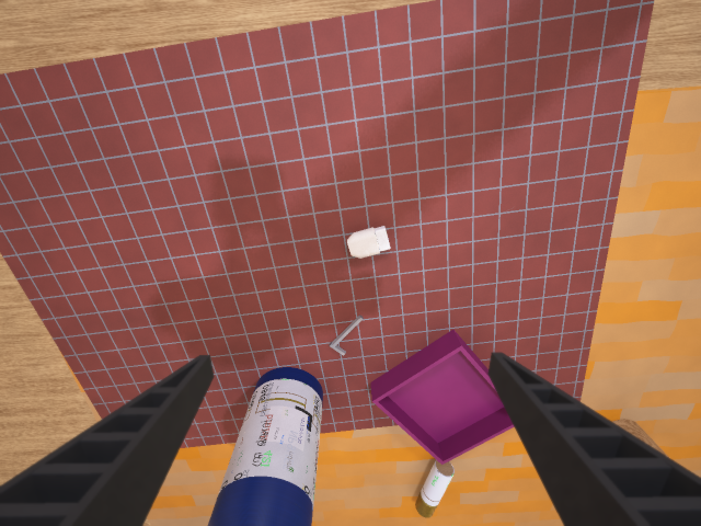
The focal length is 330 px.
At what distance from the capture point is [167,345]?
0.295 m

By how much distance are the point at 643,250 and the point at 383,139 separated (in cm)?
22.3

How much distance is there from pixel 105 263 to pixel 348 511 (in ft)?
1.226

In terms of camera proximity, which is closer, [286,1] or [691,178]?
[691,178]

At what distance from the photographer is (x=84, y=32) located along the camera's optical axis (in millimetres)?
875

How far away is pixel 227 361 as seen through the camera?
0.992ft

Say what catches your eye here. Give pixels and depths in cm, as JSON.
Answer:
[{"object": "hex key", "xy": [344, 334], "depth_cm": 28.6}, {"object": "tray", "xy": [443, 399], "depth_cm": 31.8}, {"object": "plug", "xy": [368, 242], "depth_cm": 24.4}, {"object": "bottle", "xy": [274, 455], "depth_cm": 22.6}, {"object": "battery", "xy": [434, 488], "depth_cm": 34.7}]

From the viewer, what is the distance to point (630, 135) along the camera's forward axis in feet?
0.745

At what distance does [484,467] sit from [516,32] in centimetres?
40.0

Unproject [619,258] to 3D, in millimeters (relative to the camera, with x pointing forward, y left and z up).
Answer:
(264, -214, 4)

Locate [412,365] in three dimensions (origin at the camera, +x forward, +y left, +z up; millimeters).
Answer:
(291, -54, -90)

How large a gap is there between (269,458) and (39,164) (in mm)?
258

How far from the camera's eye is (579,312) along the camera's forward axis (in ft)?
0.931

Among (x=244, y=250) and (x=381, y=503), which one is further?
(x=381, y=503)

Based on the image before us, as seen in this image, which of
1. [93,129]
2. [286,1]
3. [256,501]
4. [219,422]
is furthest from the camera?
[286,1]

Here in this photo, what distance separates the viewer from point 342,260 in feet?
0.862

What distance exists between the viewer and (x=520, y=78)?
0.698 feet

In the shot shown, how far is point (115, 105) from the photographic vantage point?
218mm
